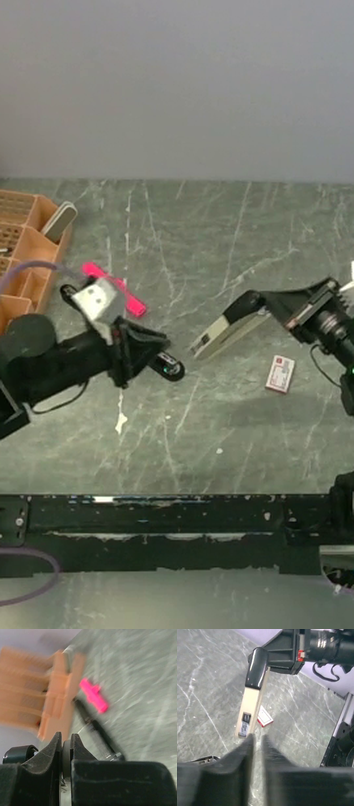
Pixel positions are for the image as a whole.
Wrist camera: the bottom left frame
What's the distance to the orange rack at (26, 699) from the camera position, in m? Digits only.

0.770

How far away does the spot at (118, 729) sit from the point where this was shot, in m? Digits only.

0.382

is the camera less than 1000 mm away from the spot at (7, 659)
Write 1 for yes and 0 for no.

1

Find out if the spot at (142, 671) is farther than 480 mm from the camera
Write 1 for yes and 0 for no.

0

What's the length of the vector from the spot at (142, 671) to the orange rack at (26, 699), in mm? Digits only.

594

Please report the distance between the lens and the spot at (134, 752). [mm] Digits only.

332

